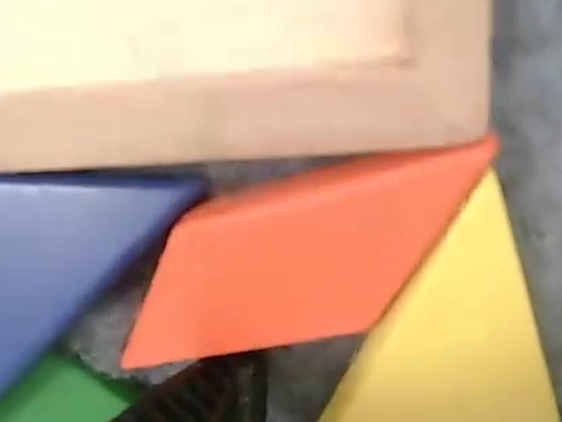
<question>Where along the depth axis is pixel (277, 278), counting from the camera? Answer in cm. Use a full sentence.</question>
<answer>Along the camera's viewing axis, pixel (277, 278) is 9.6 centimeters out.</answer>
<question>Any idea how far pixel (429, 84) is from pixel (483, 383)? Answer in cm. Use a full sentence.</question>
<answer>Pixel (429, 84) and pixel (483, 383) are 4.8 centimeters apart.</answer>
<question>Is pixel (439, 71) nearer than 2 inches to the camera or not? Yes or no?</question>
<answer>no</answer>
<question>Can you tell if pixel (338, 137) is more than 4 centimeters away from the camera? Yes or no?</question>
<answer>yes</answer>
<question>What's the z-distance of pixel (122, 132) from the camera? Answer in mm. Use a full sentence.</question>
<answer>Pixel (122, 132) sits 91 millimeters from the camera.</answer>
